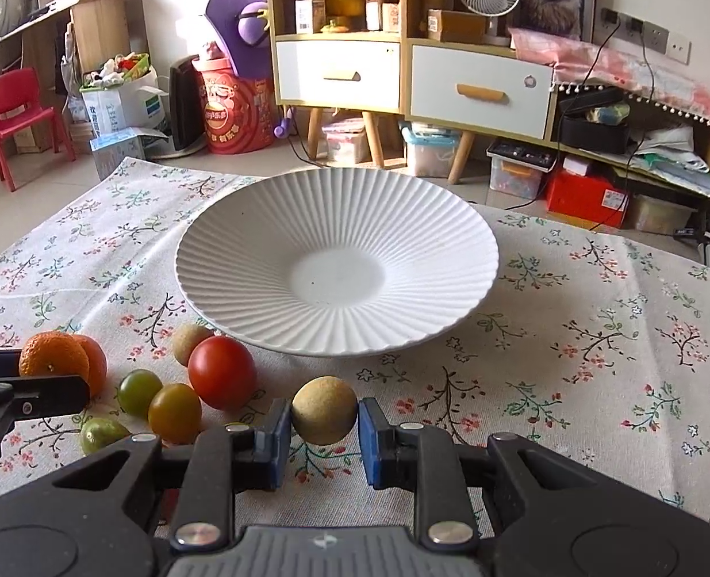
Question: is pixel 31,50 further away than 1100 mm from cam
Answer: Yes.

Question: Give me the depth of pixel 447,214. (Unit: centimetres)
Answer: 30.6 cm.

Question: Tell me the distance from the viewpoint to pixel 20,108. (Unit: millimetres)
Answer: 1399 mm.

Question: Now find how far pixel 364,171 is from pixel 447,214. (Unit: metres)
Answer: 0.084 m.

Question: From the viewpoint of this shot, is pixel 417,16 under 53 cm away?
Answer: No.

